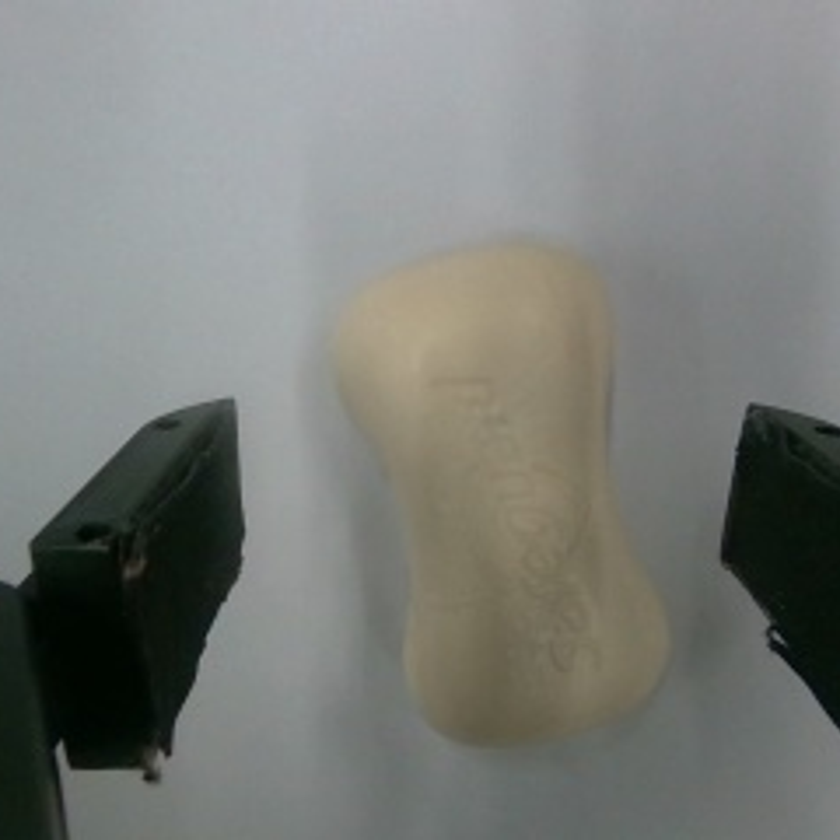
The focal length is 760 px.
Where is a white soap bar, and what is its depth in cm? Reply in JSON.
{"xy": [474, 337], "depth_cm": 12.2}
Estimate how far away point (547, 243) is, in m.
0.15
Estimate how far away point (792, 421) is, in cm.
9.4
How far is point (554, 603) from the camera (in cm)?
12.8
